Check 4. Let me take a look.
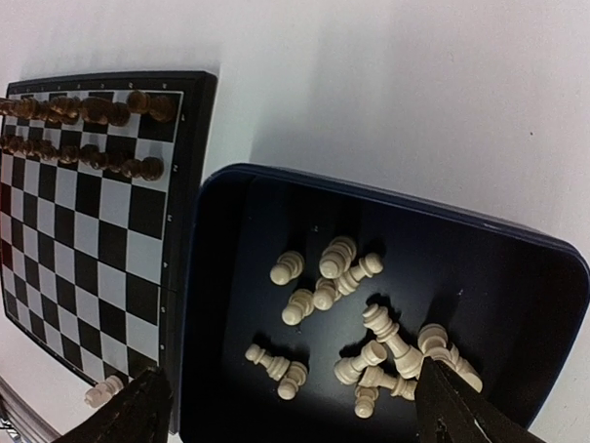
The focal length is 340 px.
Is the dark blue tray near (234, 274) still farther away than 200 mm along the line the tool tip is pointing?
nope

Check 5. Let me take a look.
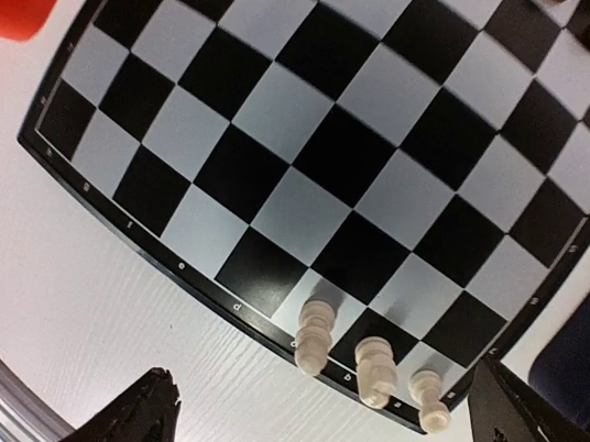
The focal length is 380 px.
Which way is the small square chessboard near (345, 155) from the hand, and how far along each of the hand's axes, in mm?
right: 10 mm, up: 36 mm, forward: 86 mm

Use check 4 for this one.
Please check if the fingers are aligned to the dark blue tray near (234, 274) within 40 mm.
nope

